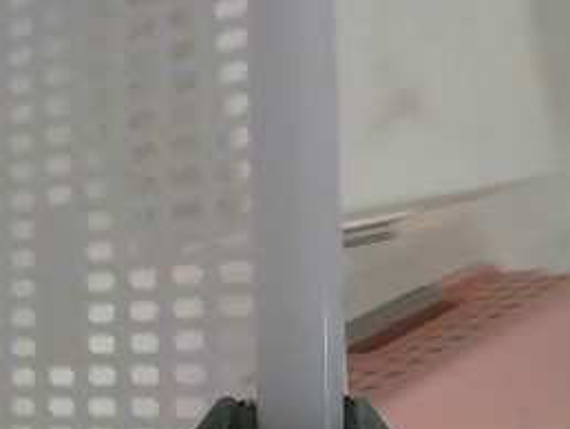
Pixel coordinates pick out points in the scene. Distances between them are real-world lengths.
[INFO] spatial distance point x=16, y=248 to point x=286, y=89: 12.5 cm.
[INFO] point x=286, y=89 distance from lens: 13.3 cm.
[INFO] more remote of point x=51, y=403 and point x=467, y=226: Point x=467, y=226.
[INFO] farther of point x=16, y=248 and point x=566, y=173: Point x=566, y=173.
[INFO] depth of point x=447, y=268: 48.0 cm.
